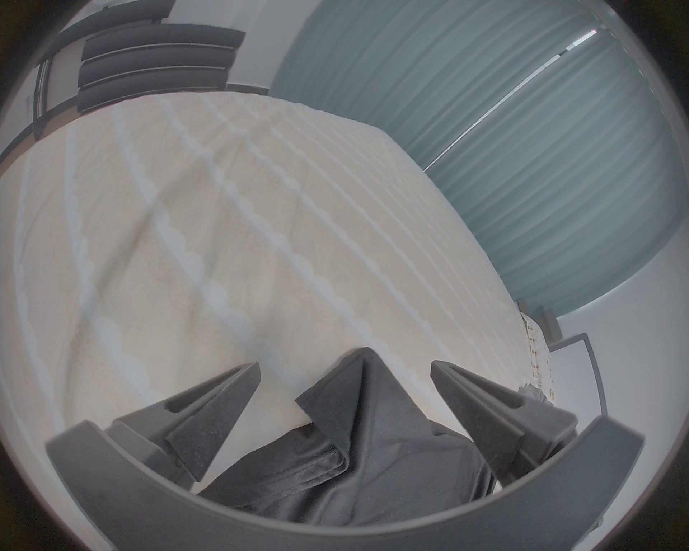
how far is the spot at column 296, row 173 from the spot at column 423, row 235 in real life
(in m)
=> 0.292 meters
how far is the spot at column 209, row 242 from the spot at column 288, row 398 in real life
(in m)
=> 0.133 meters
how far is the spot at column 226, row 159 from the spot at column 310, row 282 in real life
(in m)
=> 0.176 meters
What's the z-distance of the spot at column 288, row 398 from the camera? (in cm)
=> 11.3 centimeters
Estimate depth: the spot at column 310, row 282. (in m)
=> 0.168 meters
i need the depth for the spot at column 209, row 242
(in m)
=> 0.128 meters
